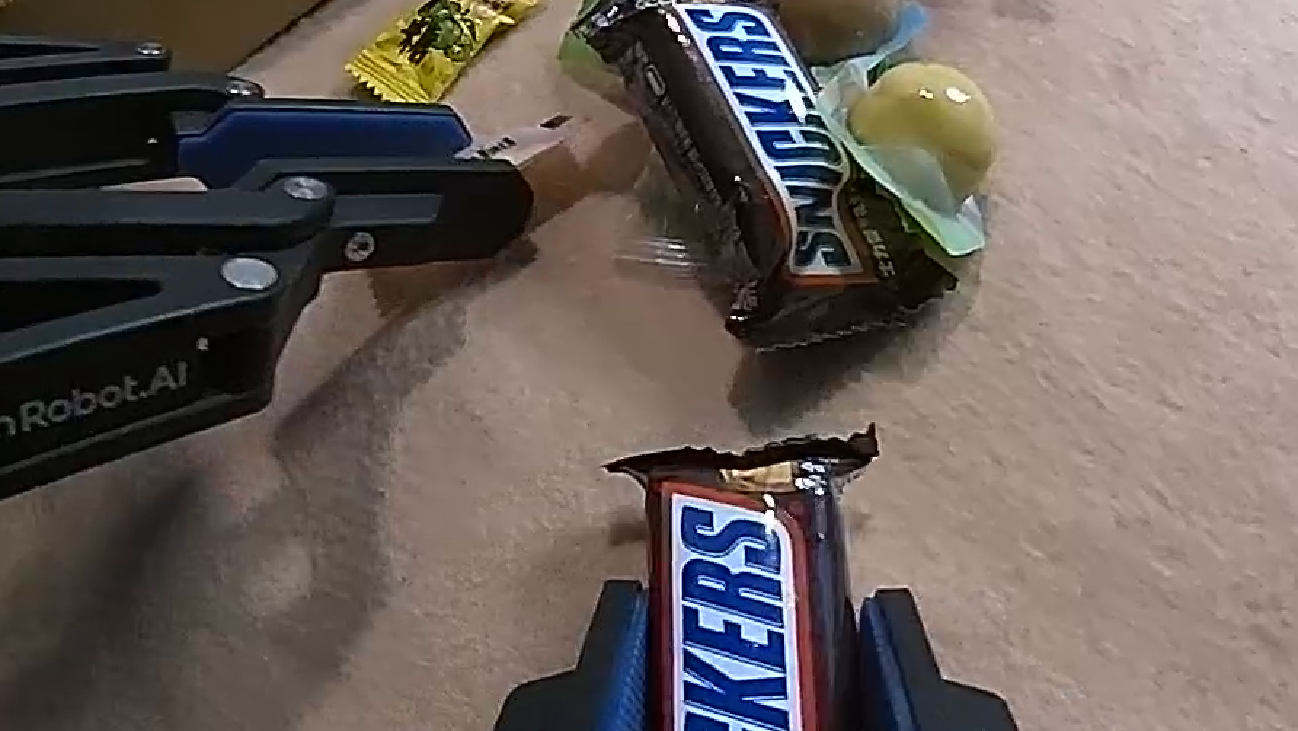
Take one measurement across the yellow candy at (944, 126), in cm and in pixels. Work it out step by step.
Real span ≈ 2.5 cm
Opposite edges: (871, 84), (995, 156)
Apparent span = sqrt((995 - 871)^2 + (156 - 84)^2) = 143 px
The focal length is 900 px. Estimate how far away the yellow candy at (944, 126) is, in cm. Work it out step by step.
Depth = focal length * real span / apparent span = 900 * 2.5 / 143 = 15.7 cm
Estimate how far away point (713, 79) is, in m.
0.144
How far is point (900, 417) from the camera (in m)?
0.147
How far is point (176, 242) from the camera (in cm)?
9.9
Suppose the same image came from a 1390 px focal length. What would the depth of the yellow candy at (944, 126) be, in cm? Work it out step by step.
Depth = focal length * real span / apparent span = 1390 * 2.5 / 143 = 24.3 cm
